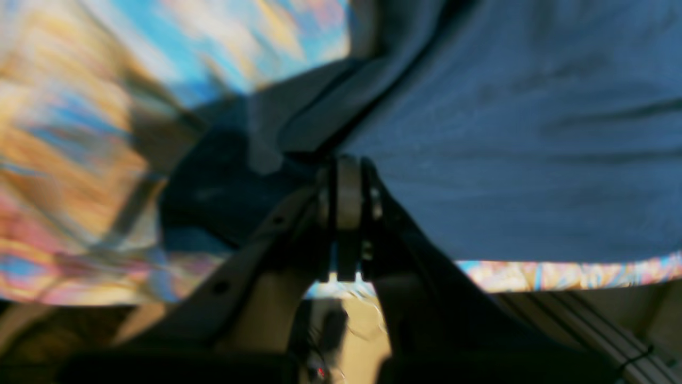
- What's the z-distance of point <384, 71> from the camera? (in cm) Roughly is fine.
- It's about 12 centimetres away.
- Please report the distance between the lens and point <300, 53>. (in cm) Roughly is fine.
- Approximately 12 centimetres.
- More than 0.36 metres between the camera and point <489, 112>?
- no
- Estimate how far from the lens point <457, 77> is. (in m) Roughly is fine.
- Approximately 0.13 metres.
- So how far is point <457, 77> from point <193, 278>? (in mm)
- Just about 167 millimetres.
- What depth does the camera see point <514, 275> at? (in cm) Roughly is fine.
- 20 centimetres.
